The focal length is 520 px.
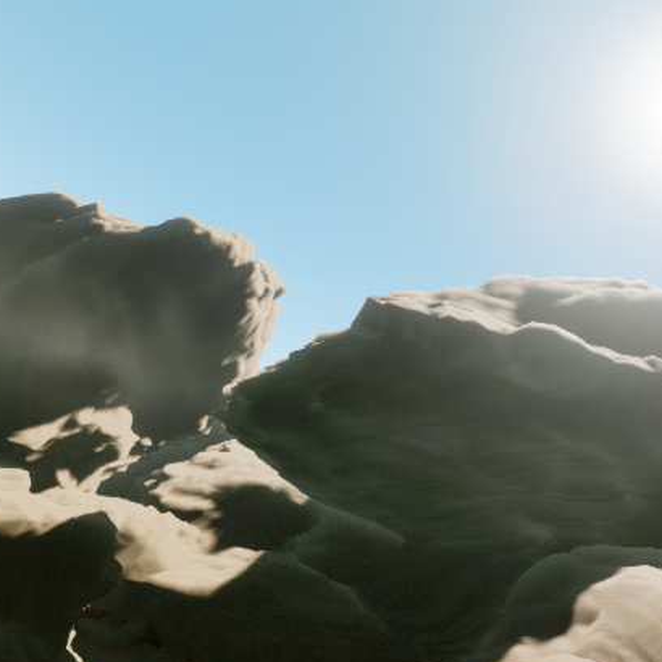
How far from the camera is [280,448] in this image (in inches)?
769

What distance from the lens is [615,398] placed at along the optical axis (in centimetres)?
1747

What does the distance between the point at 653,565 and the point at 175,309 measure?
43.7 m

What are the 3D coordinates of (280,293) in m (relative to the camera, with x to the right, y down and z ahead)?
(-6.32, -4.66, 64.78)

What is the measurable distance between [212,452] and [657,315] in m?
37.7

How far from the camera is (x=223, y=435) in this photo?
68.0 meters

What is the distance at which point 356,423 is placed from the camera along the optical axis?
18.1 meters

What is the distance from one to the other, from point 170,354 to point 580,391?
4055 centimetres

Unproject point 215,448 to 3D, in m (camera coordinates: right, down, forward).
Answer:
(-12.58, 12.89, 56.93)

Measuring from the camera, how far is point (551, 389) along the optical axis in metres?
17.5

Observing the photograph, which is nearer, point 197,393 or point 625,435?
point 625,435

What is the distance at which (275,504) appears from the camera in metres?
40.3

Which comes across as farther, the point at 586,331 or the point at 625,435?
the point at 586,331

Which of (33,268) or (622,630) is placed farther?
(33,268)

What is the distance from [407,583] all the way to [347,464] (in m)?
8.51

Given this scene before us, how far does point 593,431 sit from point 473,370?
16.1ft

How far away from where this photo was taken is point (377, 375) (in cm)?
1682

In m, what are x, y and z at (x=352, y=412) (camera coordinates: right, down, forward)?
(0.75, 2.79, 17.55)

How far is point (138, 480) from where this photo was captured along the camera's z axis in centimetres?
5854

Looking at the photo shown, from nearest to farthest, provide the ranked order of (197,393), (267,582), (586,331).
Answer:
(586,331)
(267,582)
(197,393)

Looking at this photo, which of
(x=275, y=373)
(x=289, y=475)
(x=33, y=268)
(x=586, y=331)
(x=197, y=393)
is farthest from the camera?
(x=197, y=393)

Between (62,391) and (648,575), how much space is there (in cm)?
3986

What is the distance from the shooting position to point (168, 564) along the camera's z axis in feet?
108
